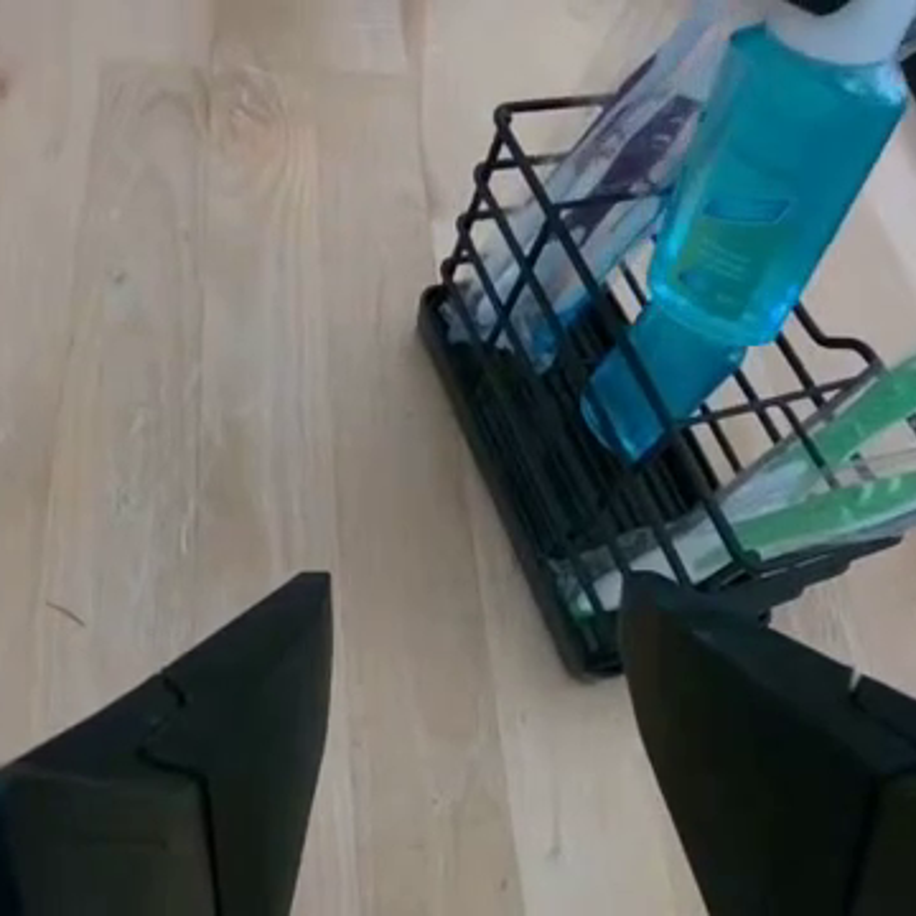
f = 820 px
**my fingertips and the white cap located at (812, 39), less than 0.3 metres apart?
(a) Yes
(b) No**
a

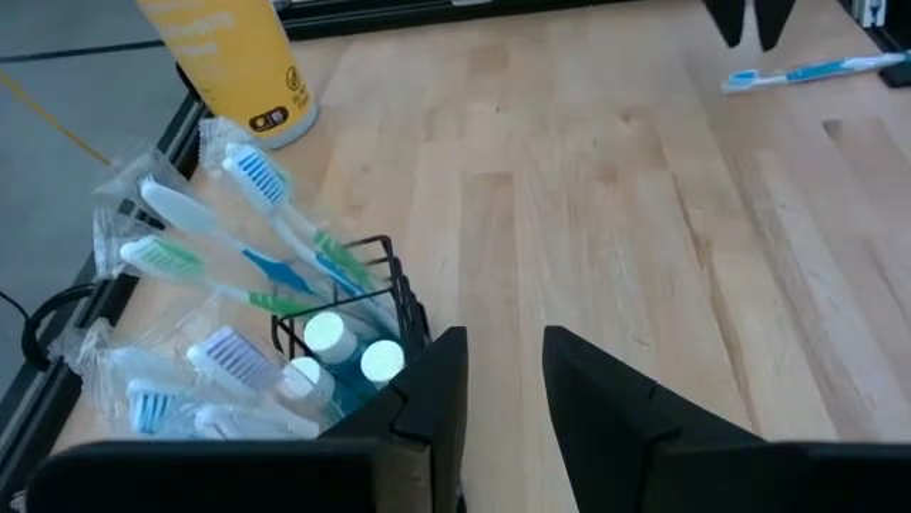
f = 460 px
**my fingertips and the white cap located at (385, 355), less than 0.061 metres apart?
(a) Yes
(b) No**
b

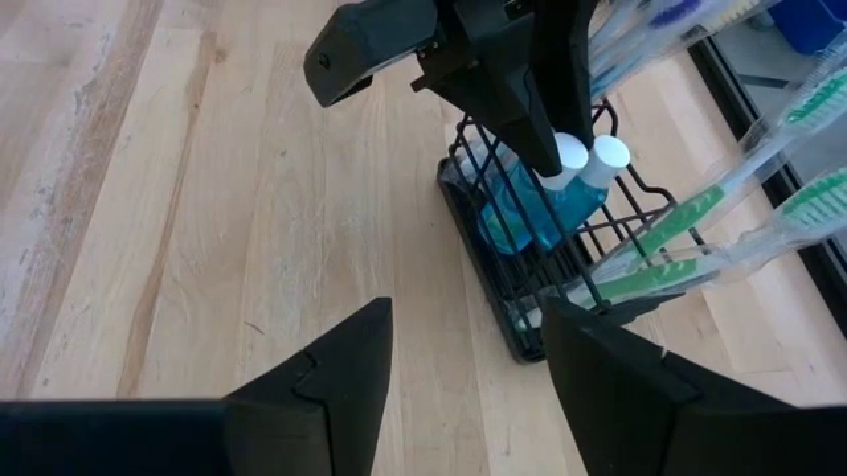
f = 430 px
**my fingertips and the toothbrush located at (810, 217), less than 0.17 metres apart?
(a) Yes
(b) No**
a

